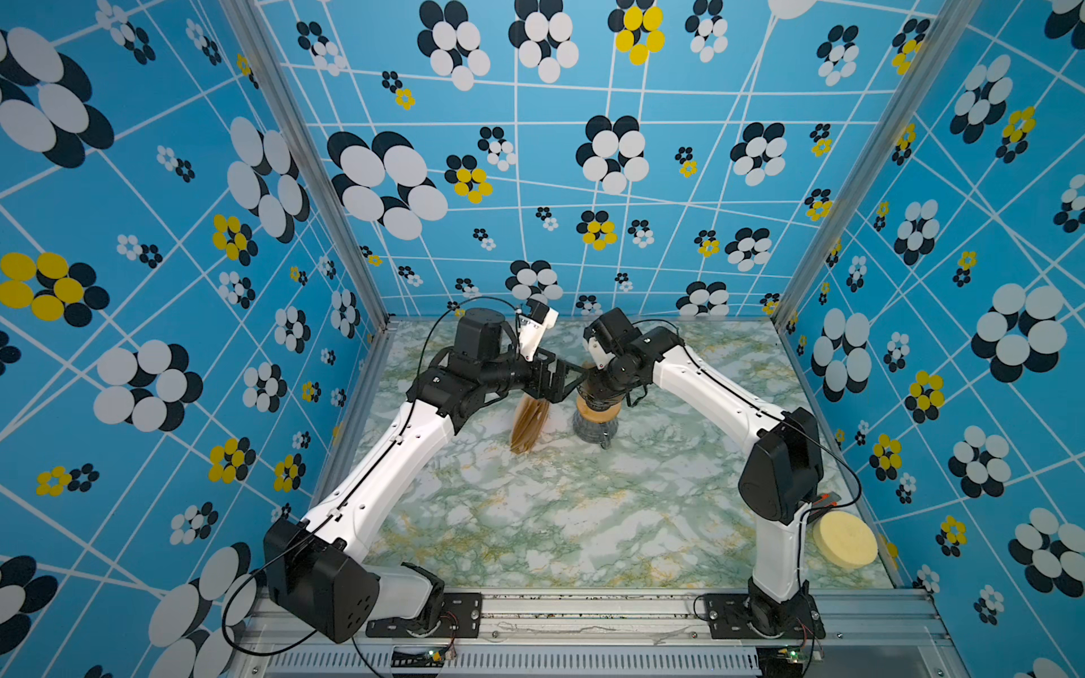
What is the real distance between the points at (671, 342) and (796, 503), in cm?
26.6
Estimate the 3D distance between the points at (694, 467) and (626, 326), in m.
0.426
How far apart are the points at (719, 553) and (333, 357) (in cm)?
97.5
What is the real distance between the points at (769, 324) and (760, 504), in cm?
83.4
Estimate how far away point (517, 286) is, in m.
1.190
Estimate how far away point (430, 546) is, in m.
0.835
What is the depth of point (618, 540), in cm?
84.1
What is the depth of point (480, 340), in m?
0.556
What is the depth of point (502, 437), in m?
0.986
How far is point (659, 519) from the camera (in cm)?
86.3
